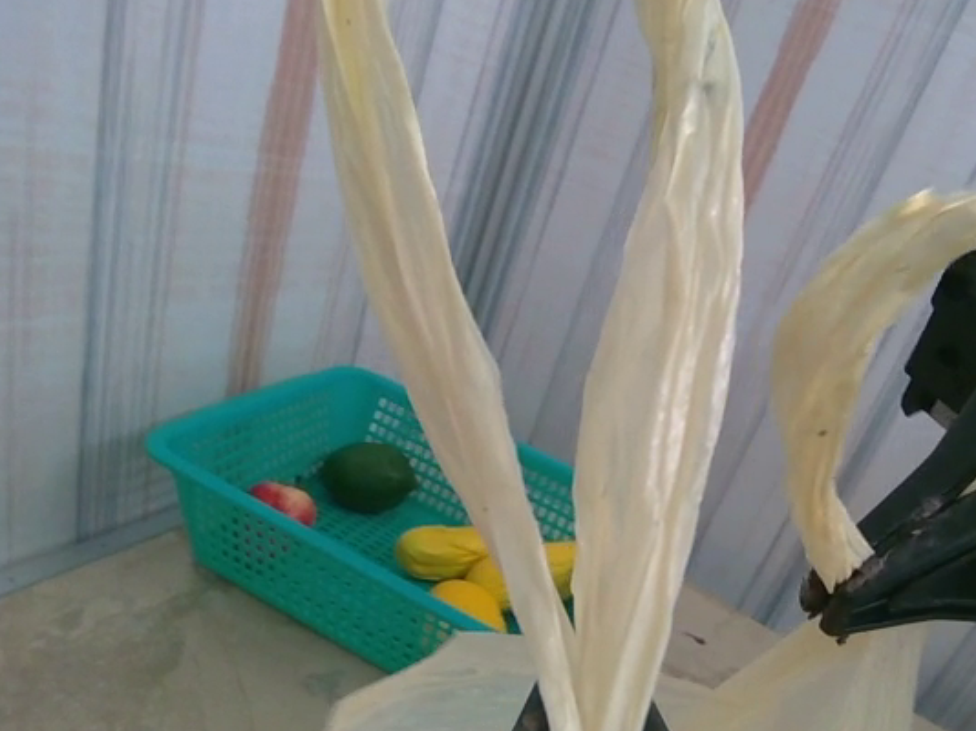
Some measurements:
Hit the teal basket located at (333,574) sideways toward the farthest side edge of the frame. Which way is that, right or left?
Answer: right
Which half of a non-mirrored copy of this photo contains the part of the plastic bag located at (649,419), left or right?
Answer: right
